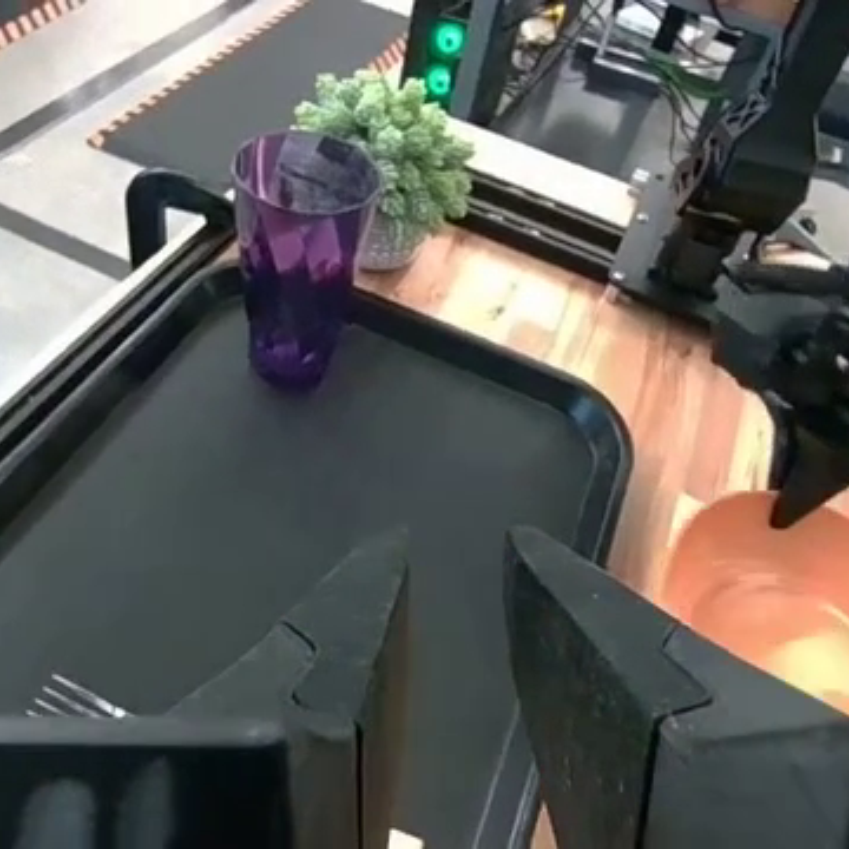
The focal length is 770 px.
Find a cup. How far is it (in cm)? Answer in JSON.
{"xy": [307, 185], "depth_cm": 50.7}
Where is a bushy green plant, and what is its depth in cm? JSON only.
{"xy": [366, 109], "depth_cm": 56.8}
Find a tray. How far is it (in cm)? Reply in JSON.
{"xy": [196, 484], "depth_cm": 49.3}
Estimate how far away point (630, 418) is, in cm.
59.9
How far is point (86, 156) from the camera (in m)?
2.093
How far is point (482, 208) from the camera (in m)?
0.732
